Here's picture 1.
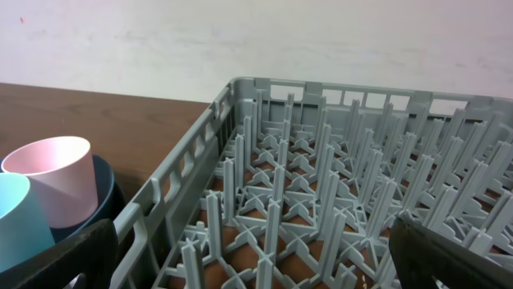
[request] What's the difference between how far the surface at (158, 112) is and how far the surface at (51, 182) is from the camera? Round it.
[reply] ~34 cm
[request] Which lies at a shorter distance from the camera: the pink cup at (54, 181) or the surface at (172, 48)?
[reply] the pink cup at (54, 181)
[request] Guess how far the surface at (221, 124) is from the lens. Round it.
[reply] ~42 cm
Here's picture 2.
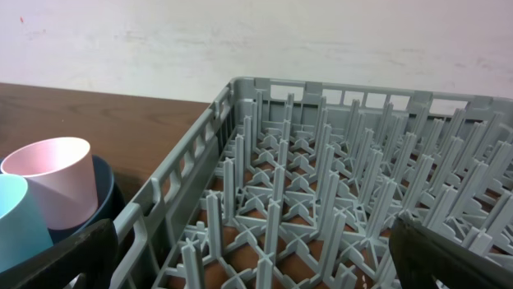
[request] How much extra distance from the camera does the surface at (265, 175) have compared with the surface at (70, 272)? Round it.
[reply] ~31 cm
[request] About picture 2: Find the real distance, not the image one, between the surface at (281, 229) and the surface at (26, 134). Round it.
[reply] ~50 cm
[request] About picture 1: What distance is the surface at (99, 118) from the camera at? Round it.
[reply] ~56 cm
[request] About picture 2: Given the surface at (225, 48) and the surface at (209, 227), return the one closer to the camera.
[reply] the surface at (209, 227)
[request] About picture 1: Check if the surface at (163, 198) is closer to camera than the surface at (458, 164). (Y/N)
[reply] Y
